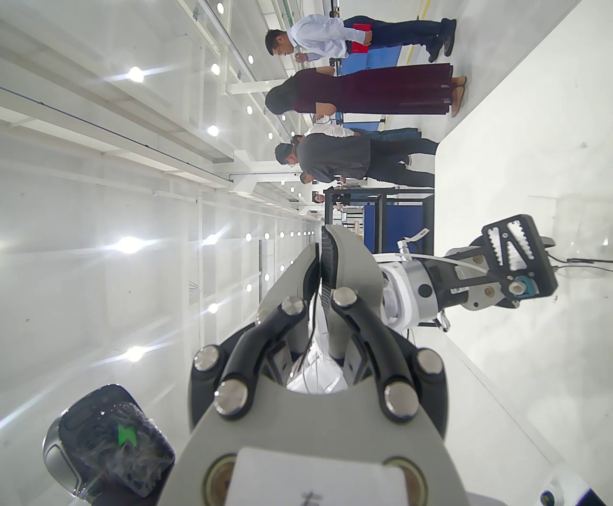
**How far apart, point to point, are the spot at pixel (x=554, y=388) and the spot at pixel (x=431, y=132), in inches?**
107.1 in

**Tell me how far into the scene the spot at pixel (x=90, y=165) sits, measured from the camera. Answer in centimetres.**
Close to 231.5 cm.

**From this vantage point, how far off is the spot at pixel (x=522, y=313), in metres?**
Maybe 0.378 m.

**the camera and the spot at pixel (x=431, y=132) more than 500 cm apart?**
No.

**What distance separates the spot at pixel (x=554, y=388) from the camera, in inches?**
It's 11.7 in away.

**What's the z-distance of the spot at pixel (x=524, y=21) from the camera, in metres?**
I'd estimate 1.081 m.

